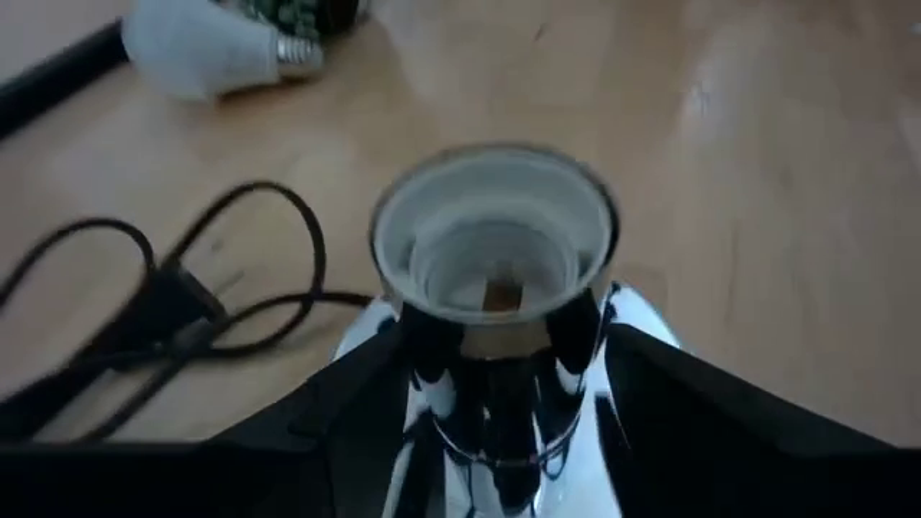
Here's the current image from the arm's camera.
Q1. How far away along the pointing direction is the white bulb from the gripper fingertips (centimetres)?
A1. 21.2

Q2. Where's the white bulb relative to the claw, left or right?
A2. left

